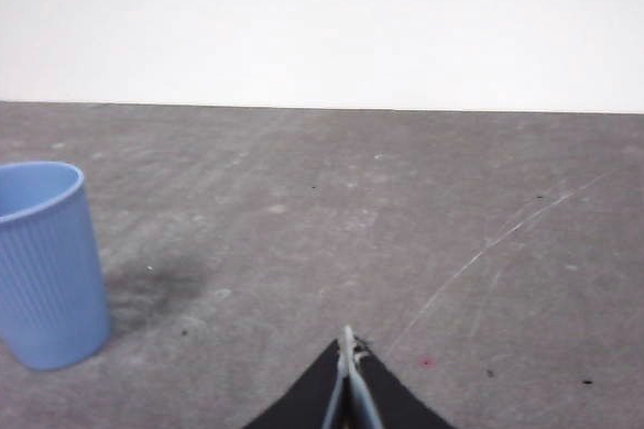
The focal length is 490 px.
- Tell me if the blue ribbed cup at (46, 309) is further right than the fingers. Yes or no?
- no
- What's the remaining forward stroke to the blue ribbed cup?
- 132 millimeters ahead.
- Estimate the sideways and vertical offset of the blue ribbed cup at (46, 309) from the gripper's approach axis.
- It's 166 millimeters to the left and 55 millimeters down in the gripper's frame.
